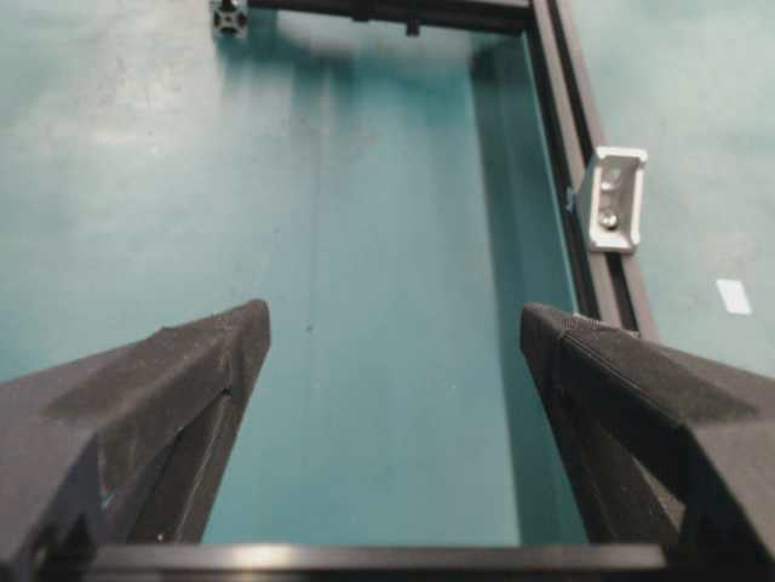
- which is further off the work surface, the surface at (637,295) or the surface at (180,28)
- The surface at (637,295).
